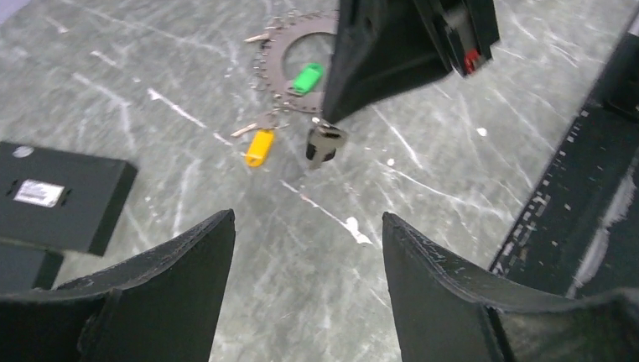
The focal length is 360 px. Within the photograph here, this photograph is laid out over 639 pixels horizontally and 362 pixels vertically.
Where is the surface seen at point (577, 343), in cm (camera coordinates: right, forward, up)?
(3.0, 4.2, -1.9)

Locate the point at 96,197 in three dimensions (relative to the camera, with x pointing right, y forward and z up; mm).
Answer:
(-227, 368, -17)

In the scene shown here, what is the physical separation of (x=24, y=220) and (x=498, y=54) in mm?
550

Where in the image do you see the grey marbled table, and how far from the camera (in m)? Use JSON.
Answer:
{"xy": [437, 183], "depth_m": 0.372}

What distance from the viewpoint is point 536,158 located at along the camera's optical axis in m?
0.374

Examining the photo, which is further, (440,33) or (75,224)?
(75,224)

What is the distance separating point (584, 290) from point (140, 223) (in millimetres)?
432

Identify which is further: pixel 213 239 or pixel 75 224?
pixel 75 224

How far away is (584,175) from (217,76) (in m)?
0.422

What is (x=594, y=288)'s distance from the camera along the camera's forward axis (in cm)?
31.8

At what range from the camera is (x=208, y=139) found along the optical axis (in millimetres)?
412

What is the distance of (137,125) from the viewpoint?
42.7cm

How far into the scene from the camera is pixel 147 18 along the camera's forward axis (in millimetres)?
494

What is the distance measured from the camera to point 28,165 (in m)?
0.389

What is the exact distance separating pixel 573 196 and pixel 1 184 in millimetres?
589

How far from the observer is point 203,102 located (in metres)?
0.433

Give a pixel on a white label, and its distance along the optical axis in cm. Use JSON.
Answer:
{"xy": [38, 192], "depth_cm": 37.5}

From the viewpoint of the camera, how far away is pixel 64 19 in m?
0.505

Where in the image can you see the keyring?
[282, 52]

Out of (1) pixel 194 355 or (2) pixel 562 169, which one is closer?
(1) pixel 194 355
